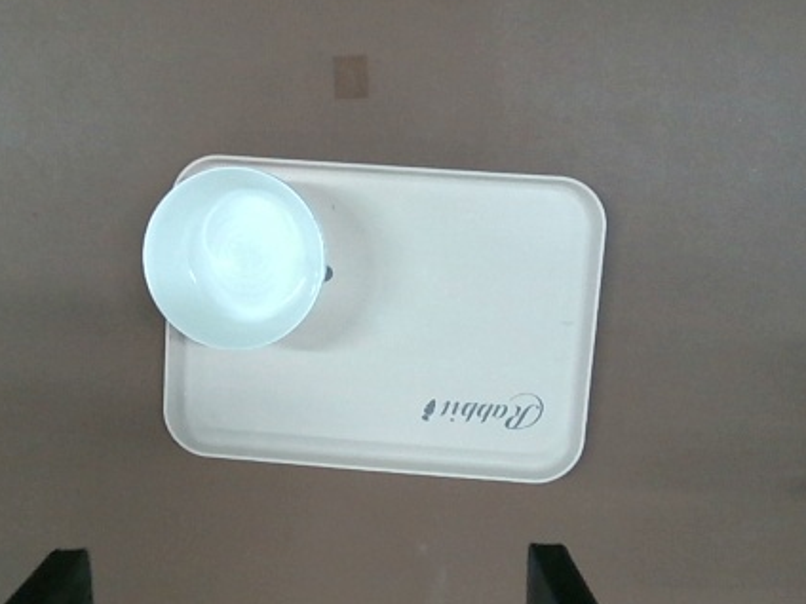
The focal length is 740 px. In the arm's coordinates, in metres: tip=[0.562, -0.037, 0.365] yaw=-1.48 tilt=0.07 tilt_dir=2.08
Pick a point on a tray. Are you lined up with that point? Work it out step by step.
Tray: pixel (440, 358)
Spot straight below the gripper: (380, 307)
Offset right in the picture ≈ 0.042 m
Offset up in the picture ≈ -0.037 m
Picture right, in the arm's axes = (cos(yaw), sin(yaw)) = (cos(-1.48), sin(-1.48)) = (0.091, -0.996)
Picture up, in the arm's axes = (-sin(yaw), cos(yaw)) = (0.996, 0.091)
Move = offset right × picture right + offset up × picture up = 0.042 × (0.091, -0.996) + (-0.037) × (0.996, 0.091) = (-0.033, -0.045) m
Goal = tip + move = (0.562, -0.037) + (-0.033, -0.045) = (0.529, -0.082) m
Distance to move = √((-0.033)² + (-0.045)²) = 0.056 m
Lined up (within 0.02 m)? 0.056 ≥ 0.02, so no
